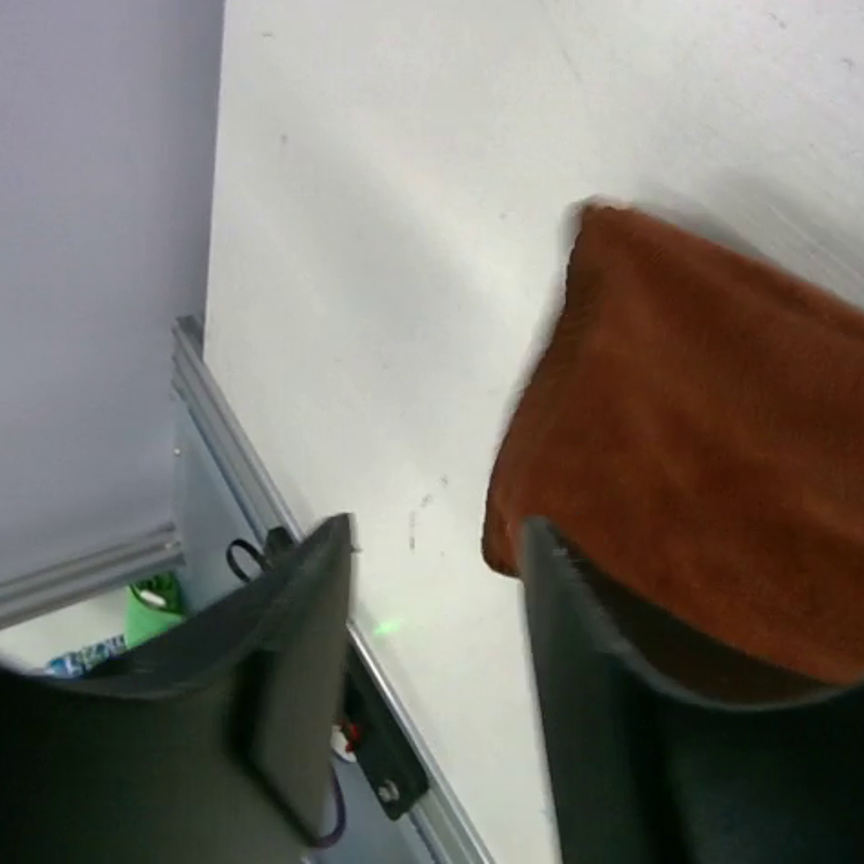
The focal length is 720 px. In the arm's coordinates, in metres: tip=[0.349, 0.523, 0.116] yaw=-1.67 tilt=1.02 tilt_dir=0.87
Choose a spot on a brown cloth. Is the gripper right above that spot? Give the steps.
Brown cloth: pixel (753, 453)
Where the gripper would land: (689, 436)
Error right in the image ≈ 0.019 m
Error up in the image ≈ 0.001 m
Image right, in the arm's axes = (cos(yaw), sin(yaw)) = (cos(-1.67), sin(-1.67)) = (-0.099, -0.995)
Image up, in the arm's axes = (-sin(yaw), cos(yaw)) = (0.995, -0.099)
Move = error right × image right + error up × image up = 0.019 × (-0.099, -0.995) + 0.001 × (0.995, -0.099) = (-0.001, -0.019) m
New position = tip + move = (0.349, 0.523) + (-0.001, -0.019) = (0.348, 0.504) m
Length of the move = √((-0.001)² + (-0.019)²) = 0.019 m
Lined up (within 0.02 m)? 0.019 < 0.02, so yes
